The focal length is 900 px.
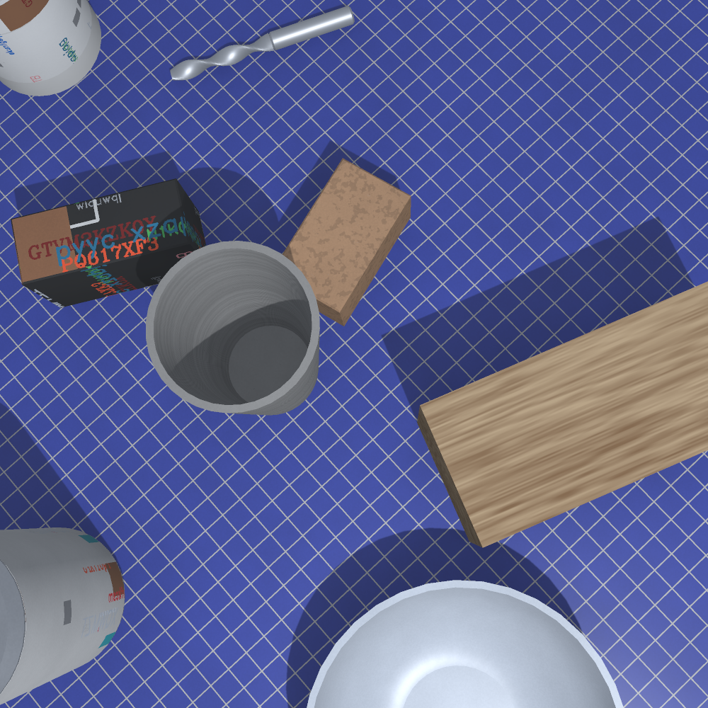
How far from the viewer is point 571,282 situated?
1.445 ft

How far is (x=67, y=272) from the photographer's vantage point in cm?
40.5

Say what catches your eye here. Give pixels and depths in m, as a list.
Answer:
- box (347, 237): 0.416 m

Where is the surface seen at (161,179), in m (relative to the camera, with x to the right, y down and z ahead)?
(-0.098, -0.089, 0.461)

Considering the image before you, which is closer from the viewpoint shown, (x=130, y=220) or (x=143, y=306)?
(x=130, y=220)

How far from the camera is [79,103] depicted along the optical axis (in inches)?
18.54

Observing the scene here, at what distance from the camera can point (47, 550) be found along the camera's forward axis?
36.0 centimetres

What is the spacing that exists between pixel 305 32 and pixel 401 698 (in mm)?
329

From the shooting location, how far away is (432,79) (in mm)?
463

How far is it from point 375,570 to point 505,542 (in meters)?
0.06

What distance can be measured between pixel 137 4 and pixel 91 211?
0.459 feet

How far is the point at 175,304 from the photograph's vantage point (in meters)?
0.36

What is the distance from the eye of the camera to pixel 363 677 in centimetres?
40.1

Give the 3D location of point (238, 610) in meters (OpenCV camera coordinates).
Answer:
(-0.054, 0.120, 0.422)

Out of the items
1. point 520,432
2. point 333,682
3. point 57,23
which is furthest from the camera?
point 57,23

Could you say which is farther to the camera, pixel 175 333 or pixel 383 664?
pixel 383 664

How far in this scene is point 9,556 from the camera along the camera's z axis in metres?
0.32

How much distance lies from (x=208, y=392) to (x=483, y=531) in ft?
0.41
